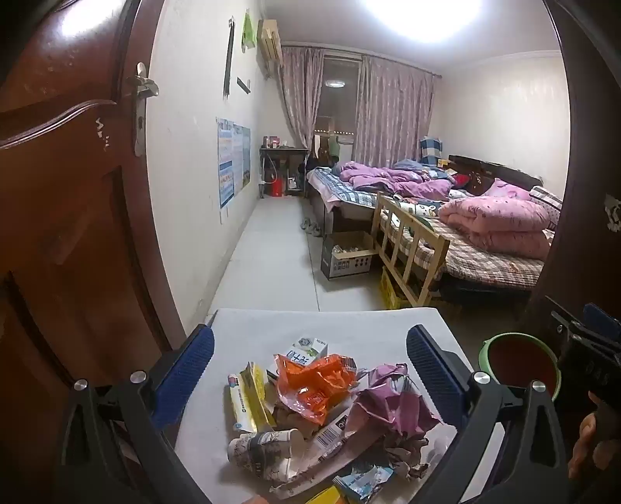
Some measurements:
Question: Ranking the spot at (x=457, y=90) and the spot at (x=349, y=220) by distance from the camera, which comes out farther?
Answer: The spot at (x=457, y=90) is deeper.

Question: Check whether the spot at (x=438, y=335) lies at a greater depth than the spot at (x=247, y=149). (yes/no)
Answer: No.

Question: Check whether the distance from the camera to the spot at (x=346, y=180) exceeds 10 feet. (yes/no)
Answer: No.

